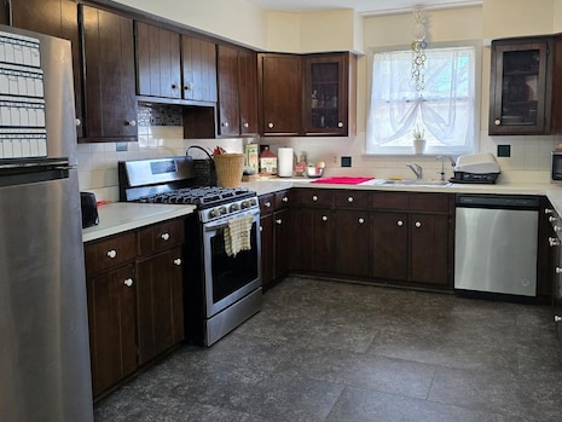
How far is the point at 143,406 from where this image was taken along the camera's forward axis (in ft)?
8.66

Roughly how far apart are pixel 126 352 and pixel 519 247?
2.99 m

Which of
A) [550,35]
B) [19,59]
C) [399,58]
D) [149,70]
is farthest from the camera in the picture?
[399,58]

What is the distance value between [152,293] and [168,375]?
0.48 metres

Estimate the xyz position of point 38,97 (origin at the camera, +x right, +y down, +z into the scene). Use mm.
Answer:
(-939, -441, 1957)

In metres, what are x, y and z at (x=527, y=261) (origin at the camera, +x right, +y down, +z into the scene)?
(1.94, 0.40, 3.95)

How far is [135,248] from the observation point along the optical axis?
9.15 feet

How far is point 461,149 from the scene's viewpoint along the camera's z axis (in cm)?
474

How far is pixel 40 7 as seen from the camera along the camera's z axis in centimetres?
256

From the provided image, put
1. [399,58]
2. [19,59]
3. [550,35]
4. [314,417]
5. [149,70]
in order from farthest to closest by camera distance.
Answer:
1. [399,58]
2. [550,35]
3. [149,70]
4. [314,417]
5. [19,59]

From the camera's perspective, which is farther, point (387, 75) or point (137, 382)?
point (387, 75)

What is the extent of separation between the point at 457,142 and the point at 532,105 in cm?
76

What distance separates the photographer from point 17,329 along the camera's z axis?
6.30 feet

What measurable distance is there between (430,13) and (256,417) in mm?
3896

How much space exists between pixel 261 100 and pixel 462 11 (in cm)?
203

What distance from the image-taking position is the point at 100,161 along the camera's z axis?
3406 millimetres

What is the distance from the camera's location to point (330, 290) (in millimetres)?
4462

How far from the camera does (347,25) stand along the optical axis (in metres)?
4.62

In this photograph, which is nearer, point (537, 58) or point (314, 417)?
point (314, 417)

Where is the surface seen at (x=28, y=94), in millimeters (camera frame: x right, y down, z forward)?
(-954, -440, 1912)

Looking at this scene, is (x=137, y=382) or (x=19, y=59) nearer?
(x=19, y=59)

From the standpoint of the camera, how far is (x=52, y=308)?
81.5 inches

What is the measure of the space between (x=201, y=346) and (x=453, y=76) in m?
3.32
